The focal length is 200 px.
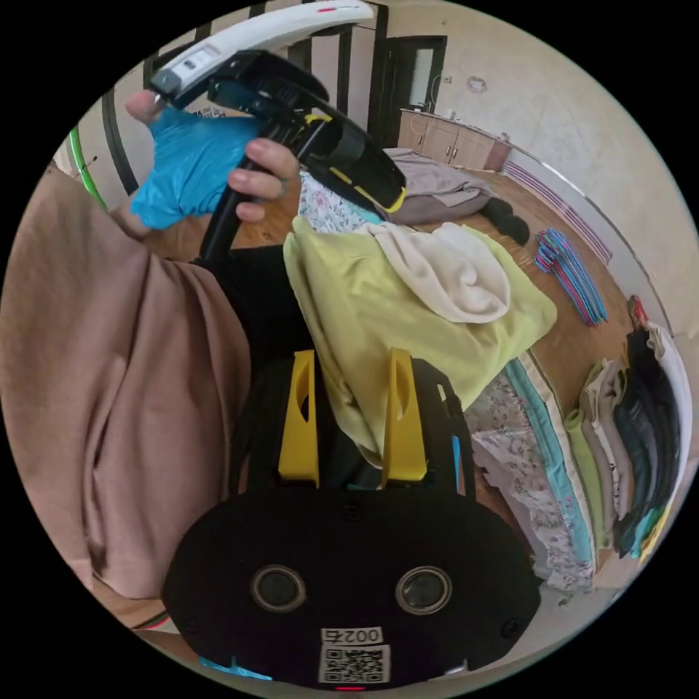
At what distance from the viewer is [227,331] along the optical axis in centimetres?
18.9

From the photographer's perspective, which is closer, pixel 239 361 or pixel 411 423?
pixel 411 423

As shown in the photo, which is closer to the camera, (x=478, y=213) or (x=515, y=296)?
(x=515, y=296)

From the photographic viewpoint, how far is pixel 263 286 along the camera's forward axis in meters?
0.256

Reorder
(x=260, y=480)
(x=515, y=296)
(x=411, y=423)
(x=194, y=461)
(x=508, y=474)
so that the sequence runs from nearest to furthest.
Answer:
(x=260, y=480) < (x=411, y=423) < (x=194, y=461) < (x=515, y=296) < (x=508, y=474)

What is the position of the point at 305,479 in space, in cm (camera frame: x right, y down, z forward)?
(-1.5, 4.1, 5.8)

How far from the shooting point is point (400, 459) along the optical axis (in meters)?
0.063

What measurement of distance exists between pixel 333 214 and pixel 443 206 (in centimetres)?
43.3

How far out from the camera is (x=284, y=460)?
61 millimetres

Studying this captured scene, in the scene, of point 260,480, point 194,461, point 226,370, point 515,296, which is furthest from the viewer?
point 515,296

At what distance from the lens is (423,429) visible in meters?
0.072

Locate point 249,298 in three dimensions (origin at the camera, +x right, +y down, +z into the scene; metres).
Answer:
(-0.134, -0.069, 0.239)

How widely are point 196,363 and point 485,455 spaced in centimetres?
99.5

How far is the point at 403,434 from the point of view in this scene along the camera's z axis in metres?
0.071

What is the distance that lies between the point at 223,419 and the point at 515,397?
57.7 centimetres

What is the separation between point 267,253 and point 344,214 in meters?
0.530

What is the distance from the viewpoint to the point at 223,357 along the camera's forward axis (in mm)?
166

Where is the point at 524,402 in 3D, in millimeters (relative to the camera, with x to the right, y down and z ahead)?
(418, 121, 382)

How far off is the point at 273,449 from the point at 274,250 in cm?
32.4

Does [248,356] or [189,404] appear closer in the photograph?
[189,404]

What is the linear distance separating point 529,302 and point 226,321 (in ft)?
1.983

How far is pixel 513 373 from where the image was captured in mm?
387

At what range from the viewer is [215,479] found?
0.114m
